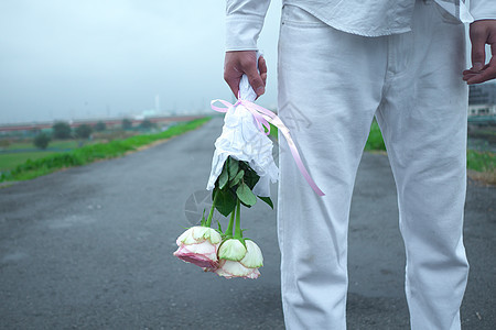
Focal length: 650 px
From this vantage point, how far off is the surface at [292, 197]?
Approx. 1.29 m
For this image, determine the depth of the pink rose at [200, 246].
Approx. 1.24 m
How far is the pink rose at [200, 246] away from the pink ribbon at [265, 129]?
Approx. 0.29 m
